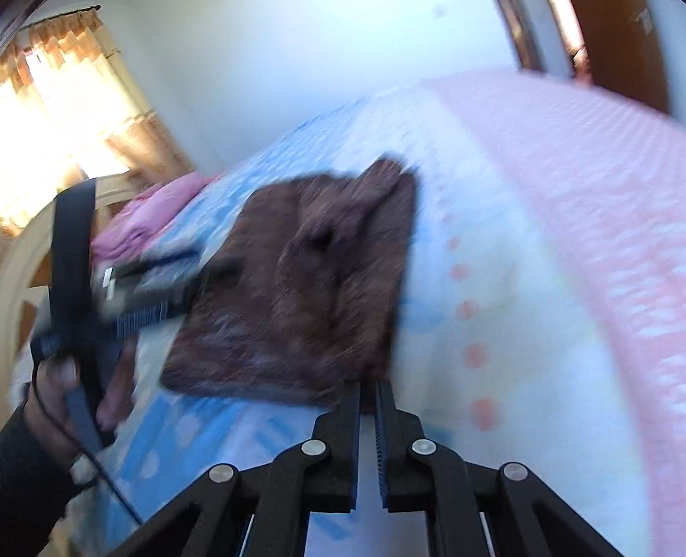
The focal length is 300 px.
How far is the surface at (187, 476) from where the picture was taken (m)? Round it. Approximately 0.14 m.
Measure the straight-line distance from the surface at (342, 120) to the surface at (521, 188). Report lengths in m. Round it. Approximately 0.74 m.
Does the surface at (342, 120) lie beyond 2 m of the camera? No.
